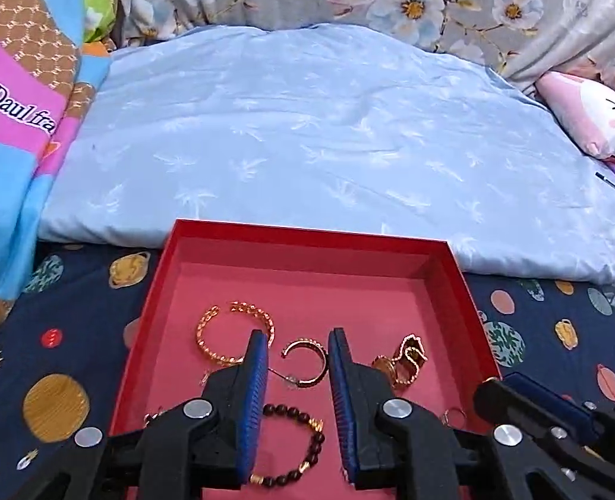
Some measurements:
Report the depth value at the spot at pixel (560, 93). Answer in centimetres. 80.2 cm
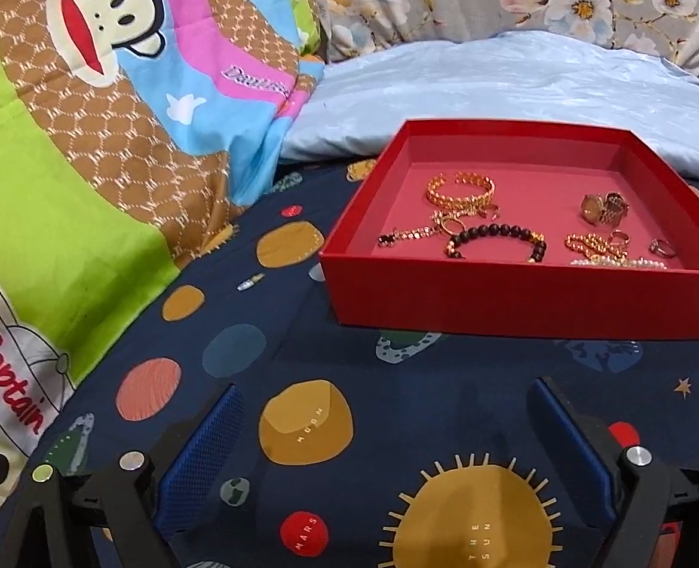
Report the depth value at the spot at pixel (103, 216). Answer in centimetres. 25.4 cm
